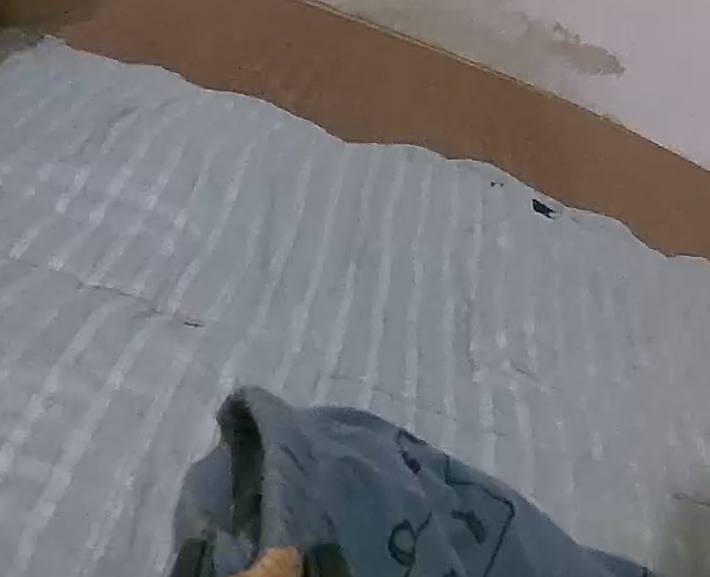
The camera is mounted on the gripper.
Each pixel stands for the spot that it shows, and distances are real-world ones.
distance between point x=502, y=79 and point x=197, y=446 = 109 cm
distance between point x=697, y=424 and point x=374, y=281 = 19 cm
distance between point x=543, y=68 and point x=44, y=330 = 118 cm
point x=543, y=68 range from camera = 133 cm
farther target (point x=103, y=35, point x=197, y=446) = Point x=103, y=35
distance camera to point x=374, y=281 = 42 cm
